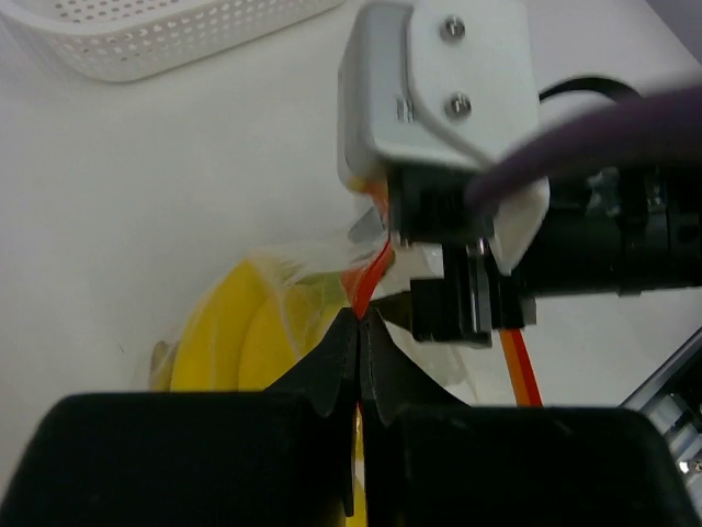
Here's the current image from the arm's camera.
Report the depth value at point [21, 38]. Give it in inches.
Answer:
14.7 in or so.
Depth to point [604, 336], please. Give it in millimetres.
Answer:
I'd estimate 409 mm.
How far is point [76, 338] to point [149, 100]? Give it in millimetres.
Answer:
Roughly 215 mm in a straight line.
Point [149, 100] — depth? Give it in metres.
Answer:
About 0.382 m from the camera.
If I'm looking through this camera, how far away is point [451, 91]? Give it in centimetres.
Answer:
Its depth is about 9.3 cm.
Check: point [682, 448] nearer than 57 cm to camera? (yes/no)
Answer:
Yes
